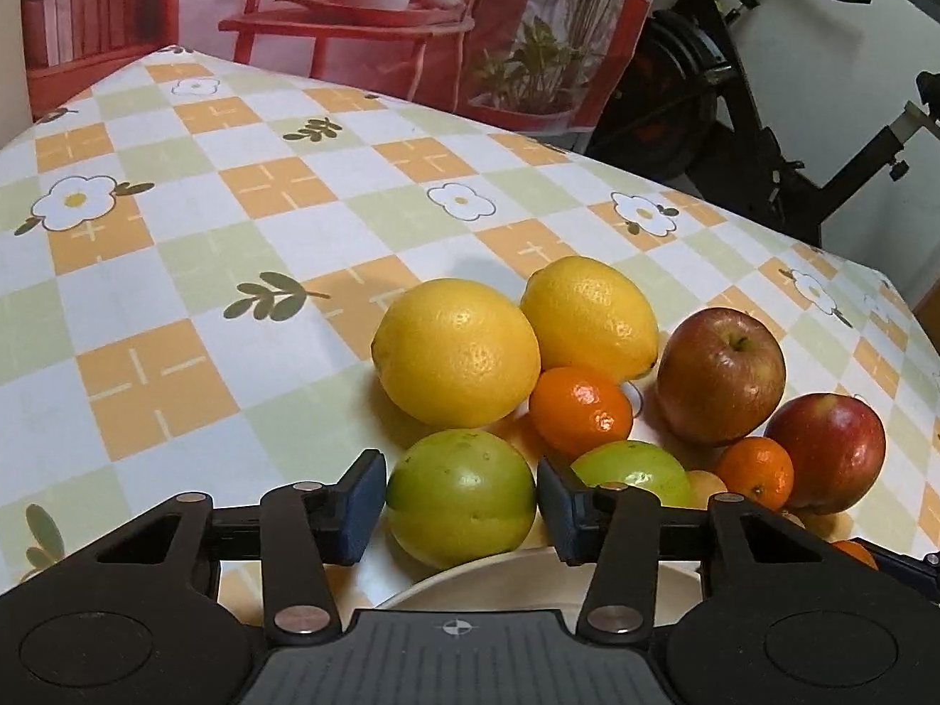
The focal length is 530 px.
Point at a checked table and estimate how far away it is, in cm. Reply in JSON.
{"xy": [150, 255], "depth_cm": 22.7}
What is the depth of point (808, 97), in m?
1.095
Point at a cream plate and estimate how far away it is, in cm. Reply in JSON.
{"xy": [505, 576], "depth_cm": 14.7}
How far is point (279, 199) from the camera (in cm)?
28.3
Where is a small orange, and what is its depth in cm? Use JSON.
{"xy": [581, 410], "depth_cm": 20.0}
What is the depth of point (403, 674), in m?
0.049
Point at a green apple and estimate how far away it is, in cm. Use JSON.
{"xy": [462, 497], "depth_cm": 14.7}
